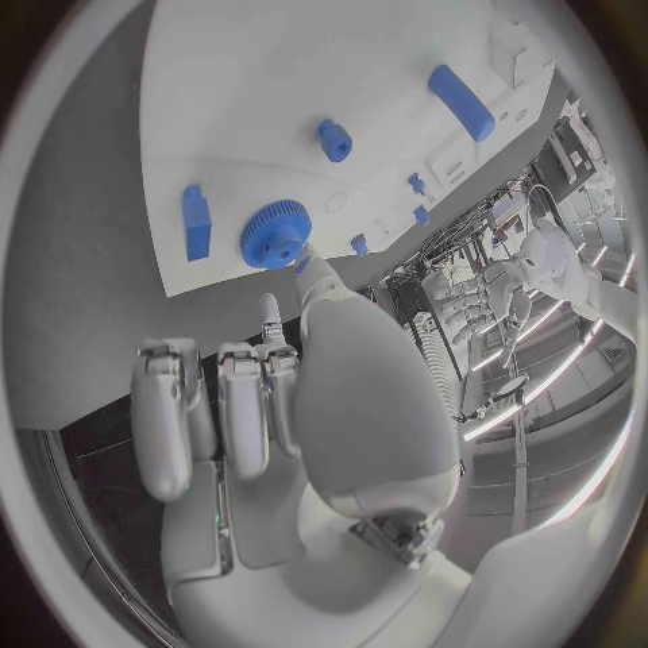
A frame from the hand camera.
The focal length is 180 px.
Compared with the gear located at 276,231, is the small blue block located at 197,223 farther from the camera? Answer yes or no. No
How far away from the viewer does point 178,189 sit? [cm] Roughly 6.7 centimetres from the viewpoint.
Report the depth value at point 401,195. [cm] Roughly 19.0 centimetres.
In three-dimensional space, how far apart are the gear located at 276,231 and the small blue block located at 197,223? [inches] The distance is about 2.5 inches.
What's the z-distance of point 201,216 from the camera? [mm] Its depth is about 69 millimetres.
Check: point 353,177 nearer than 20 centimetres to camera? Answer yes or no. Yes
